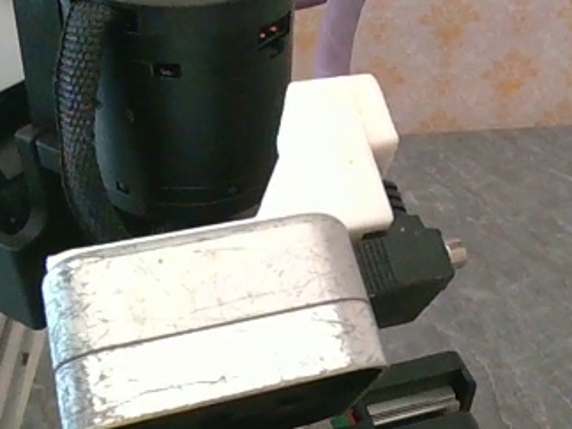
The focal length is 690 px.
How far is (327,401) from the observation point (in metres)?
0.10

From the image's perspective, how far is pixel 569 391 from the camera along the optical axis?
0.41 metres

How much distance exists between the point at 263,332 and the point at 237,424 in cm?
2.0

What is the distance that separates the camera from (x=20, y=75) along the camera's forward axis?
22.8cm

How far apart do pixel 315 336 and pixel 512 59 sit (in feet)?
2.26

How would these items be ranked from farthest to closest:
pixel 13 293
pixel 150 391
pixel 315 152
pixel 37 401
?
pixel 37 401 → pixel 13 293 → pixel 315 152 → pixel 150 391

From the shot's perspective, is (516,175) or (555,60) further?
(555,60)

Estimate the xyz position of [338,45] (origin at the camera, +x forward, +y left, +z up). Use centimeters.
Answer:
(13.2, -1.0, 3.2)

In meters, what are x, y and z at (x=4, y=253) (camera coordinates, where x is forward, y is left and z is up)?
(0.209, 0.084, -0.012)

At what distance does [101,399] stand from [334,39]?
82mm

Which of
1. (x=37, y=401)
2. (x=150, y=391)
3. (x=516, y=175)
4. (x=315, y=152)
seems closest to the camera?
(x=150, y=391)

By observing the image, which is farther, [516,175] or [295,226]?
[516,175]

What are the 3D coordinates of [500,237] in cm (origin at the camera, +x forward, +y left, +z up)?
(54.0, -17.0, -1.8)

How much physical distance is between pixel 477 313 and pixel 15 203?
340mm

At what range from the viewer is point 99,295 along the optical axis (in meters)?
0.09

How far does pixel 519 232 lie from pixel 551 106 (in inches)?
10.22

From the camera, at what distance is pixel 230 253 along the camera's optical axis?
90mm

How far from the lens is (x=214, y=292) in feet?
0.29

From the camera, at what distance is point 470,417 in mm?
147

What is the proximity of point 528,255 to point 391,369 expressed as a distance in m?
0.40

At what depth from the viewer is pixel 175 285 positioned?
8.8 cm

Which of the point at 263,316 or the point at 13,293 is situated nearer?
the point at 263,316

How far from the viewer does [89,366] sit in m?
0.08
